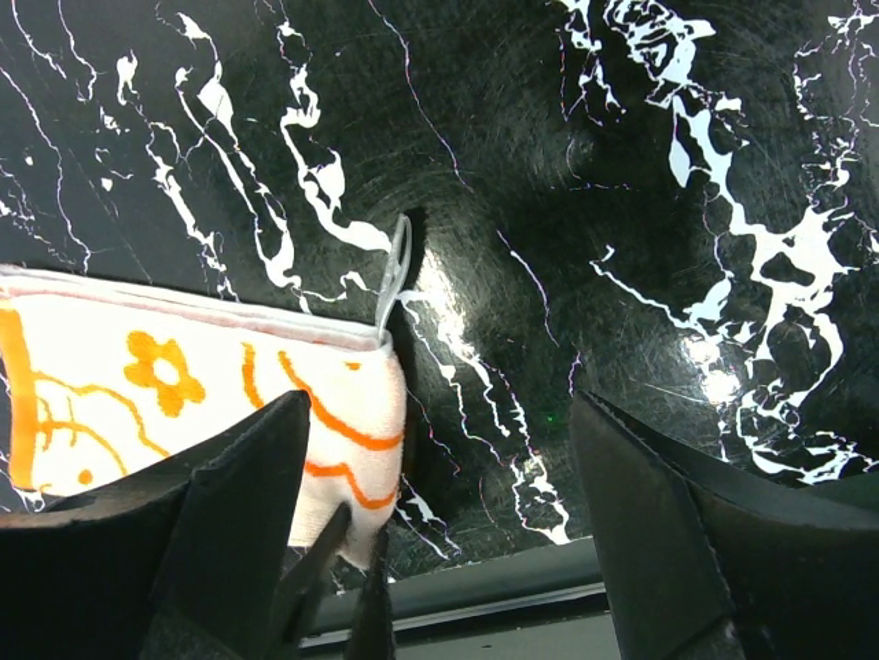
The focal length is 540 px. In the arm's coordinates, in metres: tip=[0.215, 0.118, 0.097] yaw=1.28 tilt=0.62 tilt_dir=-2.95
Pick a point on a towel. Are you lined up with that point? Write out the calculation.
Towel: pixel (127, 374)
Where the gripper would land if lowered straight down: (506, 318)
Gap right in the image ≈ -0.199 m
Gap up in the image ≈ -0.044 m
Image right, in the arm's axes = (cos(yaw), sin(yaw)) = (cos(1.28), sin(1.28)) = (0.287, 0.958)
Image up, in the arm's axes = (-sin(yaw), cos(yaw)) = (-0.958, 0.287)
Move = gap right × image right + gap up × image up = -0.199 × (0.287, 0.958) + (-0.044) × (-0.958, 0.287) = (-0.015, -0.203) m
Target = tip + move = (0.215, 0.118) + (-0.015, -0.203) = (0.200, -0.085) m
Distance to move = √((-0.015)² + (-0.203)²) = 0.204 m
Lined up (within 0.02 m)? 0.204 ≥ 0.02, so no
